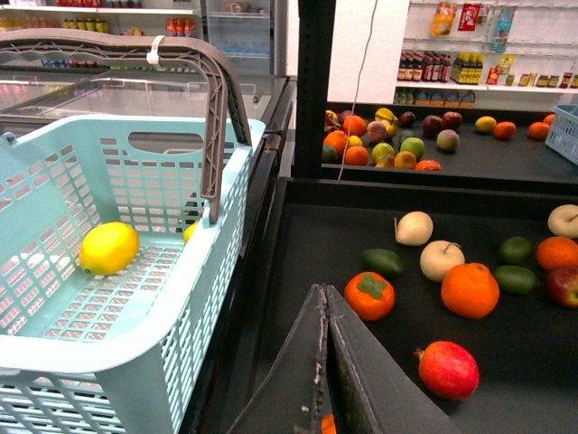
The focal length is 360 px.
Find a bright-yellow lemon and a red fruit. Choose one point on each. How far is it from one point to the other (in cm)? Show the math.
Bright-yellow lemon: pixel (109, 248), depth ≈ 46.4 cm
Red fruit: pixel (449, 370), depth ≈ 49.7 cm
Offset in the image plane ≈ 48.6 cm
Depth offset = 49.7 - 46.4 = 3.3 cm
Distance = sqrt(offset in the image plane^2 + depth offset^2) = sqrt(48.6^2 + 3.3^2) = 48.7 cm
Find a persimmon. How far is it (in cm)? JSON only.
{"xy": [369, 296], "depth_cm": 61.9}
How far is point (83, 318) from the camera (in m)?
0.421
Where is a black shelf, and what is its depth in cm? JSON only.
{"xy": [297, 244], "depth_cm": 82.8}
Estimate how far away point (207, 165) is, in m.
0.264
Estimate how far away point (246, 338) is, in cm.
50.6
